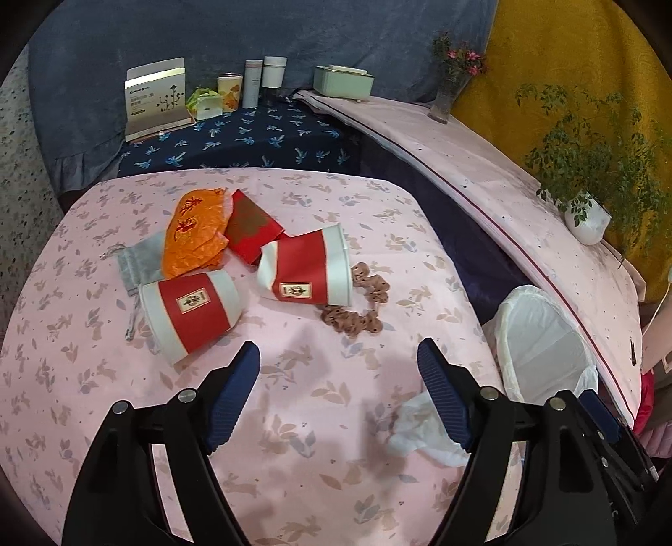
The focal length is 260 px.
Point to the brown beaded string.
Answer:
(360, 306)

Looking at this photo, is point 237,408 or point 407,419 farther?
point 407,419

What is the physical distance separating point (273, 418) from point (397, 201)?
37.8 centimetres

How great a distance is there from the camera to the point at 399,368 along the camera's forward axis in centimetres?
23.1

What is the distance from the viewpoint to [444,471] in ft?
0.547

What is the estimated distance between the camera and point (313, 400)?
197 mm

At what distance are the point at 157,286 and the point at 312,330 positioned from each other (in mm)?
151

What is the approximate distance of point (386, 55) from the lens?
785 mm

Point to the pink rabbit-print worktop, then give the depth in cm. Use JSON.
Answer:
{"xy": [336, 441], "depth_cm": 17.8}

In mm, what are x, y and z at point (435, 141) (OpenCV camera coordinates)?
(291, -388, 655)

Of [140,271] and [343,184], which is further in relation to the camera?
[343,184]

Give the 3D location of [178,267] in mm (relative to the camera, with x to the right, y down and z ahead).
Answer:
(-165, -6, 234)

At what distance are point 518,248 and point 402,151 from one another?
0.335 m

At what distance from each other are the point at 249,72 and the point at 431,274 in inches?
34.40

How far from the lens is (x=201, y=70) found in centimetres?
57.4

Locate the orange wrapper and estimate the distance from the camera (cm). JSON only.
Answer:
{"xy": [193, 236], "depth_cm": 24.2}

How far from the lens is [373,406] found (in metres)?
0.203

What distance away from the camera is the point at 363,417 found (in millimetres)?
195

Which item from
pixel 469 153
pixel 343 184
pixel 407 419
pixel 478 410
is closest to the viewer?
pixel 478 410

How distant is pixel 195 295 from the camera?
19.5 cm
